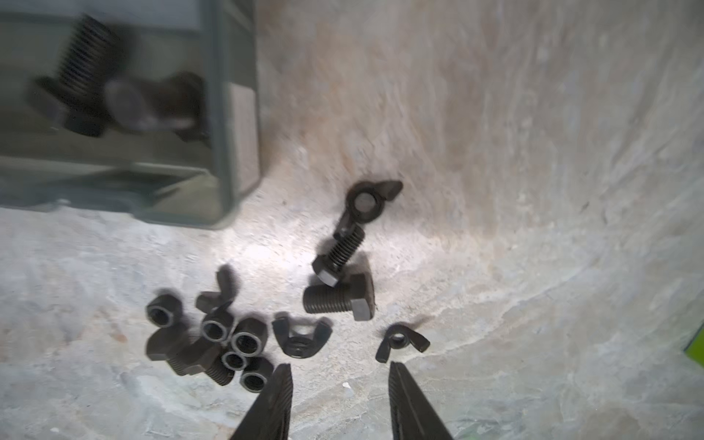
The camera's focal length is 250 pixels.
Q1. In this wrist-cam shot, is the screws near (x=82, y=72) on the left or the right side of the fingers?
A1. Left.

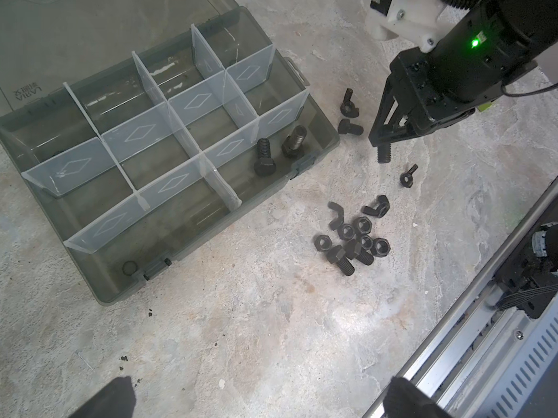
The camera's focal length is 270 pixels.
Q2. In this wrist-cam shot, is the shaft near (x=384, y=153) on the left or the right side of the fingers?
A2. Right.

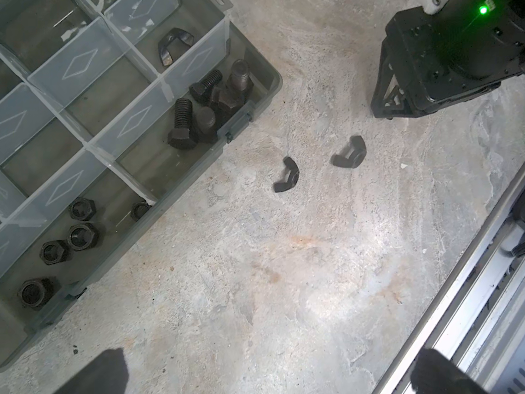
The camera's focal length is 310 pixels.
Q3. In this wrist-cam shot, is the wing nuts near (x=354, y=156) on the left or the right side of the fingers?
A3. Right.

